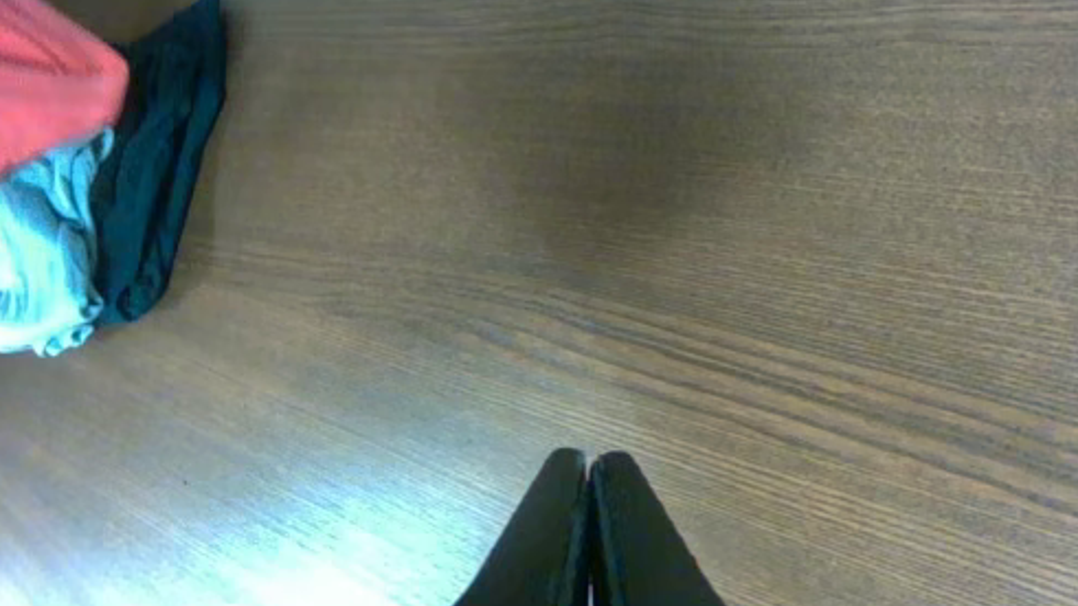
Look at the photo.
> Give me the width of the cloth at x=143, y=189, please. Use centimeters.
6.3
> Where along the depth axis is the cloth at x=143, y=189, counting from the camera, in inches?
20.8
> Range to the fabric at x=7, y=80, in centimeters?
43.7
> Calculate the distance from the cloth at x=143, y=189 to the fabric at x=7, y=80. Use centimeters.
11.5
